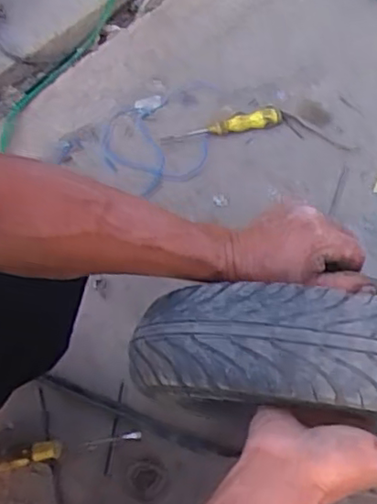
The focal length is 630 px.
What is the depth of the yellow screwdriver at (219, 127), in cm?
102.0
